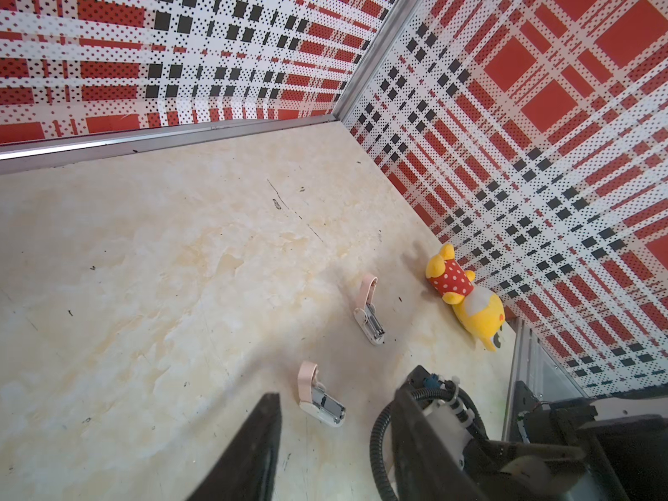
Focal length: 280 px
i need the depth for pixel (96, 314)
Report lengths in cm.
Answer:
28.8 cm
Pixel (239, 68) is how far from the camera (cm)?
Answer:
50.1 cm
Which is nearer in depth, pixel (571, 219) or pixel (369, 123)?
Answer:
Pixel (571, 219)
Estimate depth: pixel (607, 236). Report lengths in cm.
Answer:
60.3 cm
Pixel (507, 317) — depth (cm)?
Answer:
77.9 cm
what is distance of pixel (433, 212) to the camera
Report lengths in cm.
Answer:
79.6 cm
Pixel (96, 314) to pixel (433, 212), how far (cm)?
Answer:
74.7 cm
